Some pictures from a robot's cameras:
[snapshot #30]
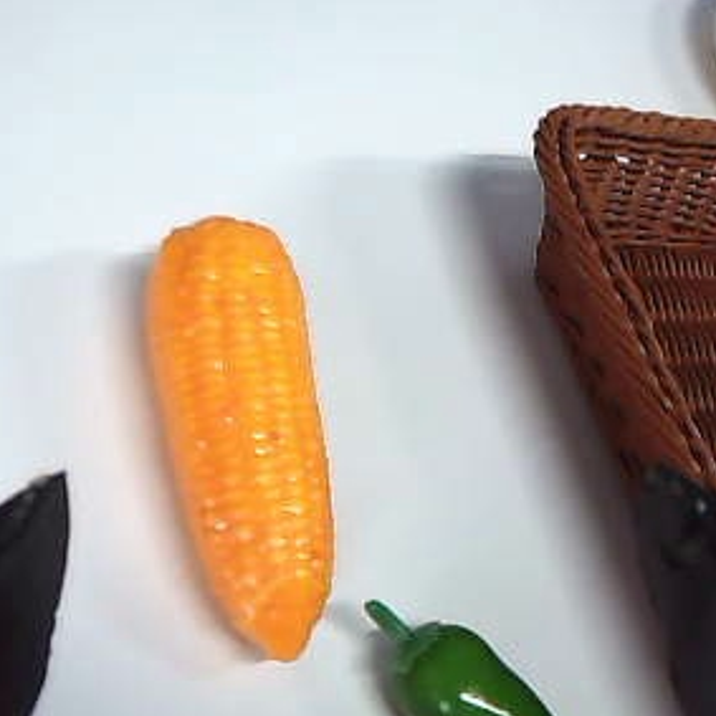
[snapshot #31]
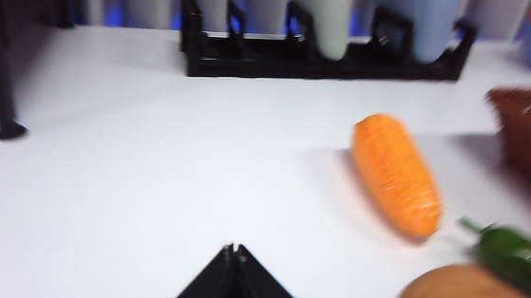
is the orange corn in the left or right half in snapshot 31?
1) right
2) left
1) right
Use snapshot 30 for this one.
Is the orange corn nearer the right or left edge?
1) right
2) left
2) left
